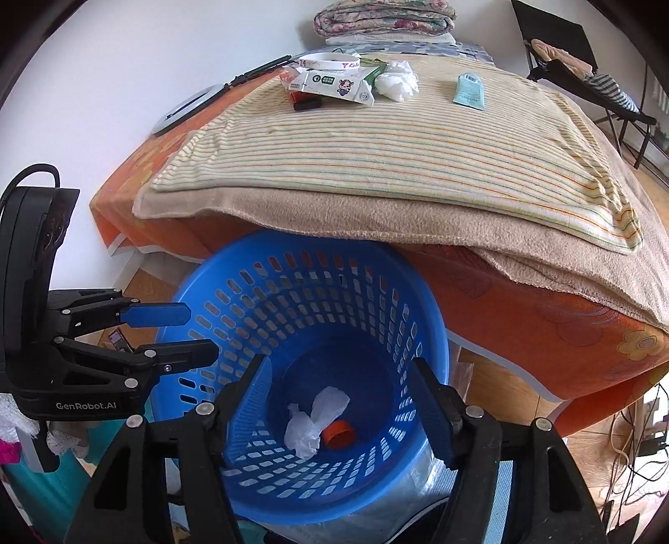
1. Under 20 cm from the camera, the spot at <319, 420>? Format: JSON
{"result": false}
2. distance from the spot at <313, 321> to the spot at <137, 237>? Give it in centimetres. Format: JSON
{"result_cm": 47.6}
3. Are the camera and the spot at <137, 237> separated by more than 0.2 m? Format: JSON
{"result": true}
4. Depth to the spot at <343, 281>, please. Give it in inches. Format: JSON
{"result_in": 11.3}
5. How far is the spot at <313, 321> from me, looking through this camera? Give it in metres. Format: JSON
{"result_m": 0.383}
